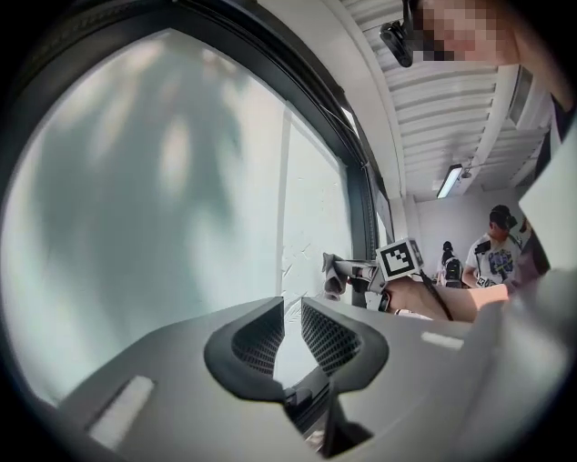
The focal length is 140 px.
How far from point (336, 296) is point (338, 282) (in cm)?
3.5

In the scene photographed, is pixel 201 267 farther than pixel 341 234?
No

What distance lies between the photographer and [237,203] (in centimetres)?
18.7

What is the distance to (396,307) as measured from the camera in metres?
0.22

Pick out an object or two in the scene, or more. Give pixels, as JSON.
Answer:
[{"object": "white ribbed ceiling", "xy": [426, 107]}, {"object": "person", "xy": [494, 256]}]

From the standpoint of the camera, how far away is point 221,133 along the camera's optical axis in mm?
172

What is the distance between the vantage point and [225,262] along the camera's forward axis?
16.4cm

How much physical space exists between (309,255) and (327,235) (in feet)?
0.33

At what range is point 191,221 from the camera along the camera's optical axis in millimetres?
140

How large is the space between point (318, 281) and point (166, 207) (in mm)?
316

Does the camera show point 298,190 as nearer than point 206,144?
No

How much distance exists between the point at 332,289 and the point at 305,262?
4.28 inches

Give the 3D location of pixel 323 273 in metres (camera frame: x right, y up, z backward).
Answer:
(0.089, -0.108, -0.336)

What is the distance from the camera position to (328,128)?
0.40 metres

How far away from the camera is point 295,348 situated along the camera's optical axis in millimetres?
232

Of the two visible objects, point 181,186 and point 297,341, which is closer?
point 181,186

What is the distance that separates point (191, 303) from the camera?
12.6cm

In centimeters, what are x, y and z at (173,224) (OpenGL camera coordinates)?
(-12.5, 0.7, -12.4)
